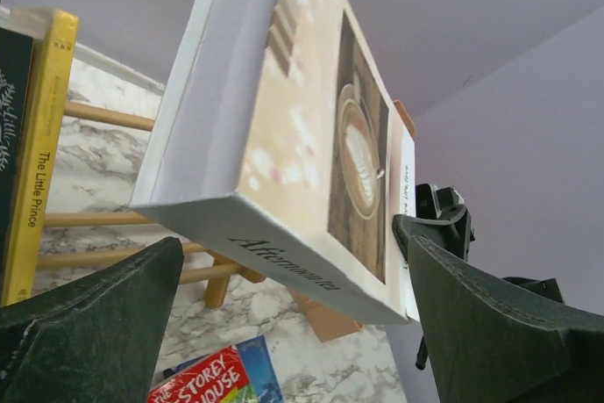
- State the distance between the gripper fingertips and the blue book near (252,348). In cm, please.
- 43.6 cm
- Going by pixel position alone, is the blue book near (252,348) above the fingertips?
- no
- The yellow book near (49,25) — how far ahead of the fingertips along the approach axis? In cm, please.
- 13.4 cm
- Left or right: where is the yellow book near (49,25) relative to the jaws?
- left
